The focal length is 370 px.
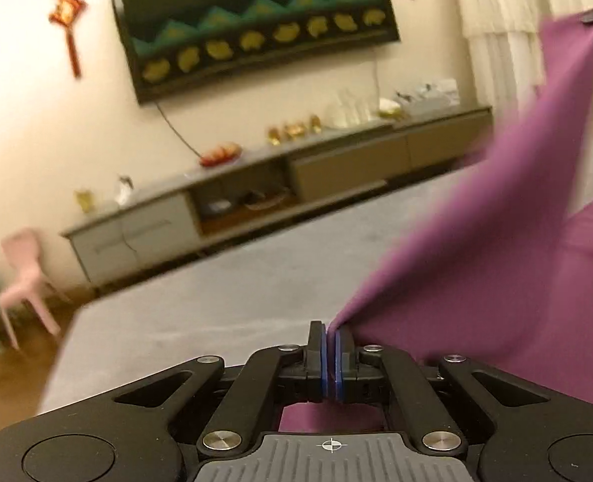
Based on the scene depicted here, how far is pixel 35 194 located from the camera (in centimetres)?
171.5

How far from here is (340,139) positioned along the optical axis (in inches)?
68.41

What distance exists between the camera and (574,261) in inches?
13.45

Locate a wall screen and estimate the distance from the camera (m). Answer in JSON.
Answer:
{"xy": [254, 14], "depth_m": 1.649}

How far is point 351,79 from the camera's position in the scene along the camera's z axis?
199.5cm

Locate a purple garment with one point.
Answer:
(502,253)

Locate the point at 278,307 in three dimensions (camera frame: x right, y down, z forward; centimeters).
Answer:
(-2.3, 8.2, 46.4)

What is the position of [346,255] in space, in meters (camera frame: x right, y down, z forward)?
(0.071, 0.020, 0.534)

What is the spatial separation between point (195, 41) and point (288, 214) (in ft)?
3.271

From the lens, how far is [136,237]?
1.613 metres

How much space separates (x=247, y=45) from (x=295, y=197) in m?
0.824

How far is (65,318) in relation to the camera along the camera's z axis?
177.3 centimetres

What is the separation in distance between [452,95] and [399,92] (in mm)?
333

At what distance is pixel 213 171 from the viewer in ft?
5.460

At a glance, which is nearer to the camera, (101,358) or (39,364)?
(101,358)

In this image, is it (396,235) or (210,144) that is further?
(210,144)

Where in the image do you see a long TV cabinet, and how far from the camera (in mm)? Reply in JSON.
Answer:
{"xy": [278, 193], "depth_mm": 1820}

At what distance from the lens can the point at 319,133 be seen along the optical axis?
1830 mm

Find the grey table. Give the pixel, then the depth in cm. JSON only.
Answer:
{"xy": [228, 293], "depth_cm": 53.3}

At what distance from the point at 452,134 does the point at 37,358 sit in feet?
8.052

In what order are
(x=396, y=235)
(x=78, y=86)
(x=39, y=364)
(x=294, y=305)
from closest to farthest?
1. (x=294, y=305)
2. (x=396, y=235)
3. (x=39, y=364)
4. (x=78, y=86)
